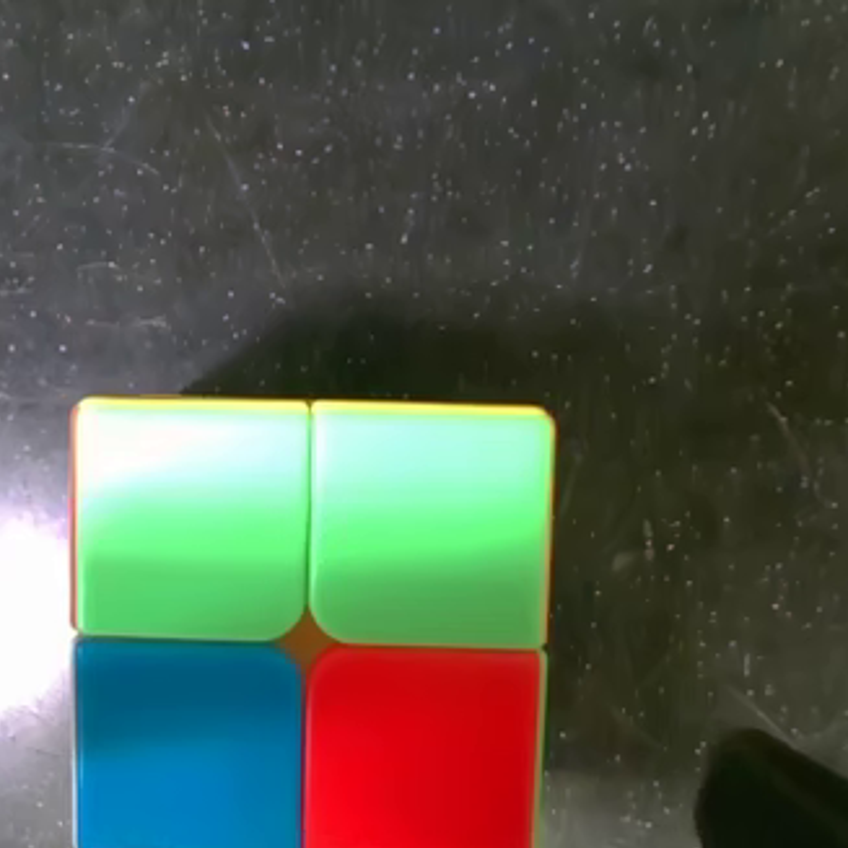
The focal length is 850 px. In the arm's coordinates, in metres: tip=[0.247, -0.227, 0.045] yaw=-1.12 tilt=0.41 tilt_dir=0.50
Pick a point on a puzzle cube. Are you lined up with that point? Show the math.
Puzzle cube: at (312, 631)
Where the gripper would land: (304, 735)
Offset right in the image: about 0.002 m
Offset up in the image: about 0.015 m
Image right, in the arm's axes = (cos(yaw), sin(yaw)) = (cos(-1.12), sin(-1.12)) = (0.436, -0.900)
Image up, in the arm's axes = (-sin(yaw), cos(yaw)) = (0.900, 0.436)
Move = offset right * image right + offset up * image up = 0.002 * (0.436, -0.900) + 0.015 * (0.900, 0.436) = (0.014, 0.005) m
Target = tip + move = (0.247, -0.227) + (0.014, 0.005) = (0.261, -0.222) m
Distance to move = sqrt(0.014^2 + 0.005^2) = 0.015 m
Lined up (within 0.02 m)? 0.015 < 0.02, so yes
